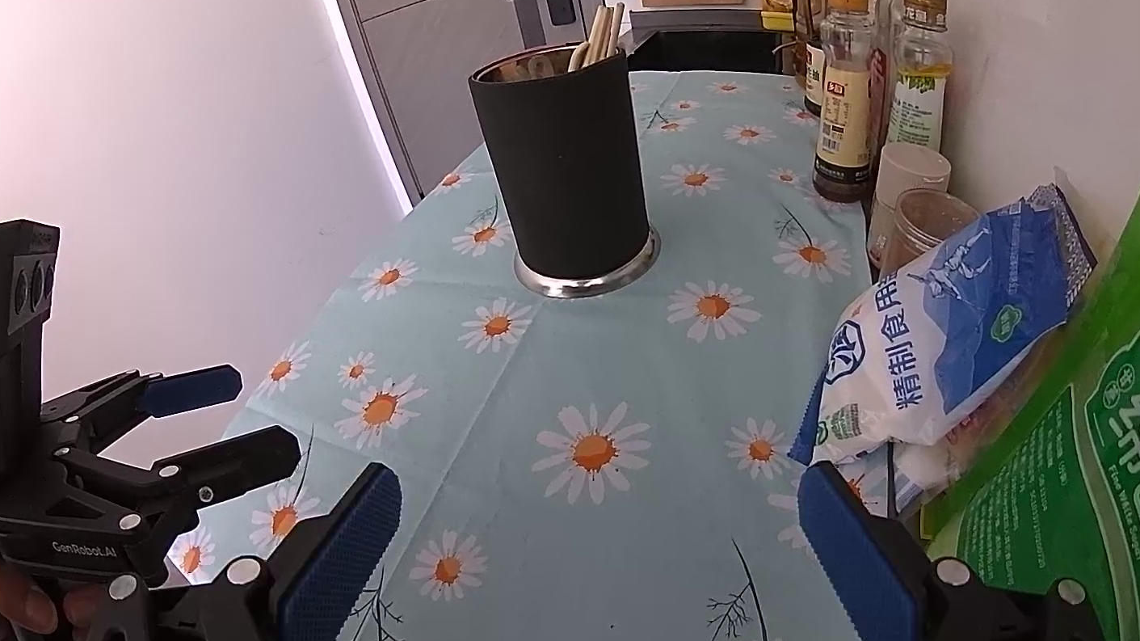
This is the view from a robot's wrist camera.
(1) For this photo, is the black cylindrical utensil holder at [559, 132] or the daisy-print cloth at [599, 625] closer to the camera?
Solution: The daisy-print cloth.
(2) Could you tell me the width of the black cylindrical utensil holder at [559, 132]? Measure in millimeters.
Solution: 98 mm.
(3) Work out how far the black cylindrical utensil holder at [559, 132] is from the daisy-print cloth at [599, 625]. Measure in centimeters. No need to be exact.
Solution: 27 cm.
